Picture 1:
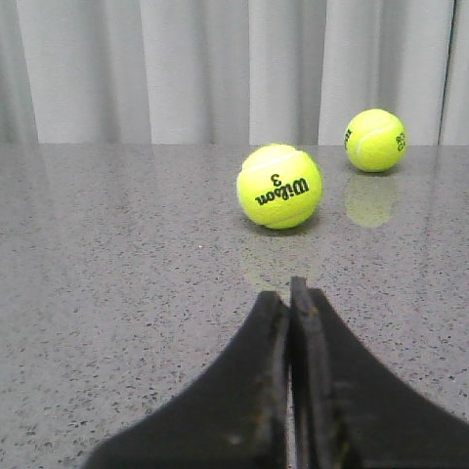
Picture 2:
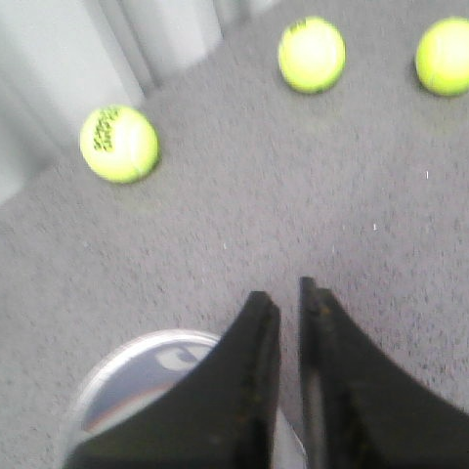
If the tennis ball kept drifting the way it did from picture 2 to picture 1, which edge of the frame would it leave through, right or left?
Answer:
Right.
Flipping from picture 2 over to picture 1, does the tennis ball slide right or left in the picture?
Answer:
Right.
